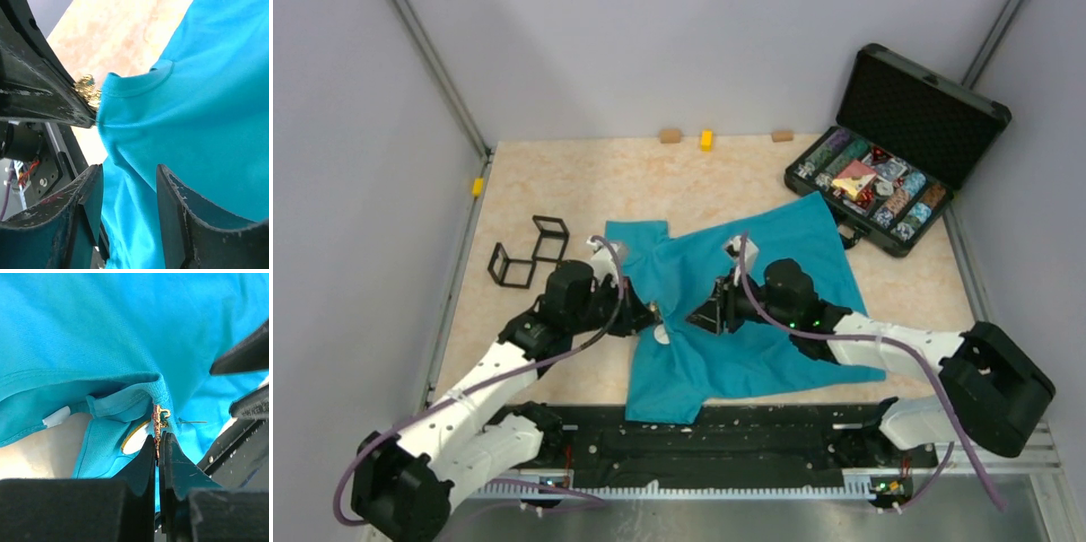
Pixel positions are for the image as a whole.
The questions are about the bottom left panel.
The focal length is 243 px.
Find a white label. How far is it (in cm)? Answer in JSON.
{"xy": [56, 417], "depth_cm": 22.3}
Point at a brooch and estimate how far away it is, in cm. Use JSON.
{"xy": [161, 423], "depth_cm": 13.5}
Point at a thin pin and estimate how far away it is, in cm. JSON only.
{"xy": [193, 422], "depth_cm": 32.0}
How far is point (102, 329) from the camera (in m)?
0.255
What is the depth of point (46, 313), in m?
0.225
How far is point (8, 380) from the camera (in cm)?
19.3
